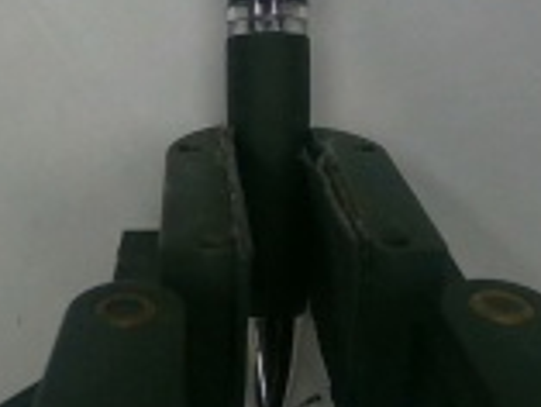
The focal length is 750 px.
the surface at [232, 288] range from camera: 71mm
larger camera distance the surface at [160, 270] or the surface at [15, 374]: The surface at [15, 374]
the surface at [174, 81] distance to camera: 110mm
